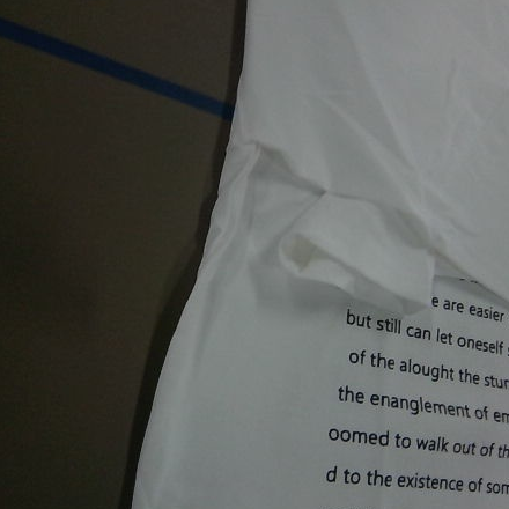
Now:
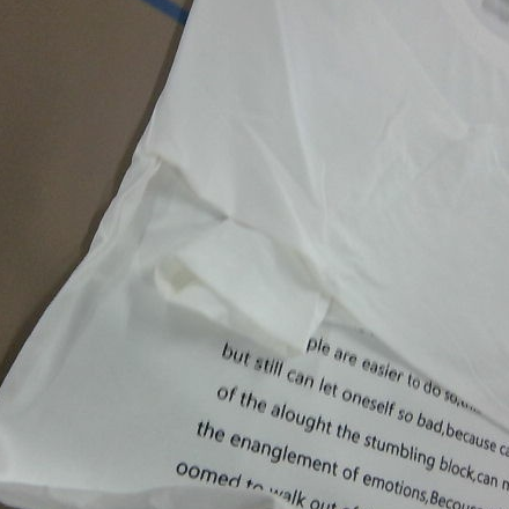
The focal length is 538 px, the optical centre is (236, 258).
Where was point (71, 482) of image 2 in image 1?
out of view
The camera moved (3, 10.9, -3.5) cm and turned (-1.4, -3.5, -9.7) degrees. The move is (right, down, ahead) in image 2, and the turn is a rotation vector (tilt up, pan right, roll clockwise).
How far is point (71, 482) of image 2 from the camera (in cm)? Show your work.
Same point in image 1: out of view, so can't triangulate
Depth: about 25.0 cm
